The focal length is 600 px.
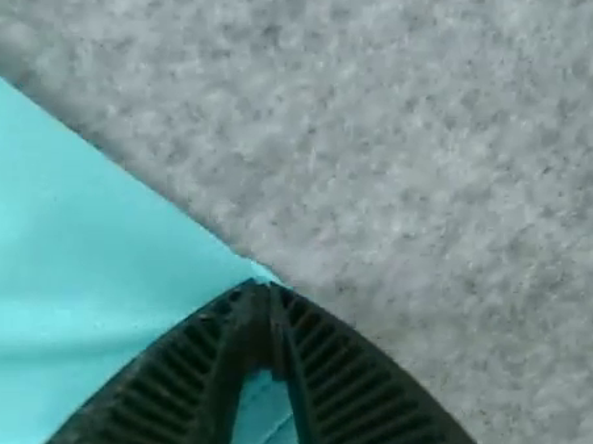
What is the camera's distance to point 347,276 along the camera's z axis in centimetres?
12.4

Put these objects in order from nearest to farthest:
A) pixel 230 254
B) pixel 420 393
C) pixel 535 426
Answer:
pixel 420 393 < pixel 230 254 < pixel 535 426

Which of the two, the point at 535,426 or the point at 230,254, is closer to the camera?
the point at 230,254

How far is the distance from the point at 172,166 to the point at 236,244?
20 millimetres

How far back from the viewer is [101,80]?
107mm

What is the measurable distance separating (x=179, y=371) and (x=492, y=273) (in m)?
0.07

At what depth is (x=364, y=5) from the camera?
11.0cm

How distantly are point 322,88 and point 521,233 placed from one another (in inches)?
2.07

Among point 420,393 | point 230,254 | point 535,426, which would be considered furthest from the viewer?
point 535,426

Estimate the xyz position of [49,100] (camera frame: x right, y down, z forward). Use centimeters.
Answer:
(-4.4, -2.2, 10.7)

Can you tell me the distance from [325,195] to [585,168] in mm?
55

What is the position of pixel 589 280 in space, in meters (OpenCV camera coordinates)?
(0.064, 0.013, 0.133)

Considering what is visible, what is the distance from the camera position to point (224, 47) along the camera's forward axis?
0.356 ft

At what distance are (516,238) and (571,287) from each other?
18 millimetres

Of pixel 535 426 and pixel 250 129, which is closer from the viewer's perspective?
pixel 250 129

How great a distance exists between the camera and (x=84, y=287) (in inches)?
4.50

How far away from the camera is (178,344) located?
10.6 cm

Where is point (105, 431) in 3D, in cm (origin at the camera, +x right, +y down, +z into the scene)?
(-2.8, 3.1, 8.8)

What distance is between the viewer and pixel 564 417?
142 mm

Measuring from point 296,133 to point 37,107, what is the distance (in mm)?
46

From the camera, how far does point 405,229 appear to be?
12.3 centimetres

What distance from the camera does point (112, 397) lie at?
0.09 metres

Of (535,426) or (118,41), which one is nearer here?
(118,41)
